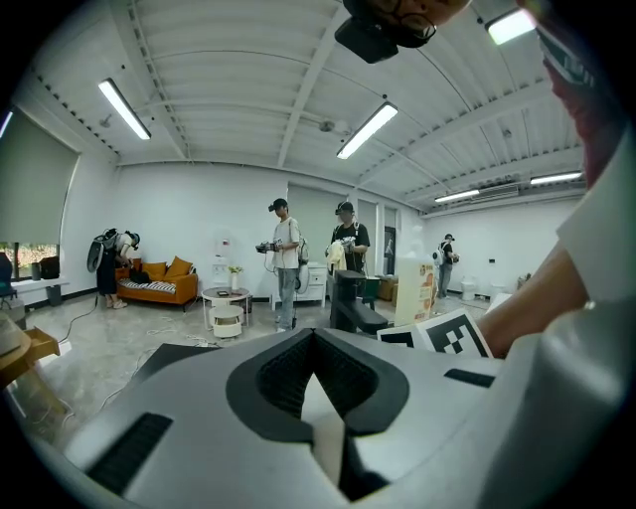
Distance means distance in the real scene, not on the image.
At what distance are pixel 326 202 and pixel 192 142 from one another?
9.202ft

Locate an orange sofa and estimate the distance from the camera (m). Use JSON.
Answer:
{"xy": [183, 289], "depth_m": 1.777}

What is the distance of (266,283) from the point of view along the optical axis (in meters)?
2.686

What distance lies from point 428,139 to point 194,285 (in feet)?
13.997

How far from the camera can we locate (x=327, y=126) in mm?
1373

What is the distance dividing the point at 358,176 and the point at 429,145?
1.647m

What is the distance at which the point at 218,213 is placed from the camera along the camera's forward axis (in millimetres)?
2353

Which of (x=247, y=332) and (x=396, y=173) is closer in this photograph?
(x=247, y=332)

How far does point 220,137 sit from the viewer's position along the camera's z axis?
177.5 cm

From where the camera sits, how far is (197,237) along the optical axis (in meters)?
2.243

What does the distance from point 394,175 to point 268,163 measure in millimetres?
2549

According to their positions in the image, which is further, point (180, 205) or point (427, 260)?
point (180, 205)

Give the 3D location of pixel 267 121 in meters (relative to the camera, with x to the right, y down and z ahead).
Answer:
(-0.636, -1.813, 1.595)

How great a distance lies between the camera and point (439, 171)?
2283mm

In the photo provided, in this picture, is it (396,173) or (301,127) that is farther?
(396,173)

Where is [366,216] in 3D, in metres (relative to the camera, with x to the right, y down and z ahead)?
(1.289, -0.983, 3.605)

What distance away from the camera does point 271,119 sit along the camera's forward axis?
1569 millimetres

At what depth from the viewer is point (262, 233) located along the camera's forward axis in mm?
2645
